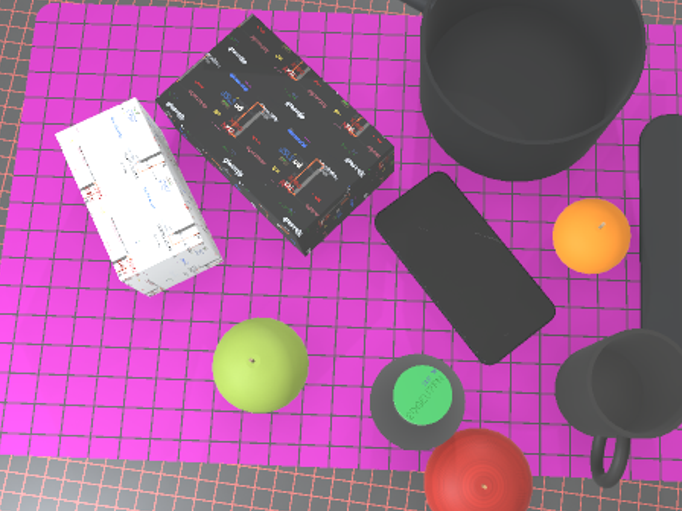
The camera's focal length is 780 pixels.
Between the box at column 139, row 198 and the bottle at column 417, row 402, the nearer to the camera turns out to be the bottle.
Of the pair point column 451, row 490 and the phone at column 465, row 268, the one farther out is the phone at column 465, row 268.
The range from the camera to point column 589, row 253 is 589 millimetres.
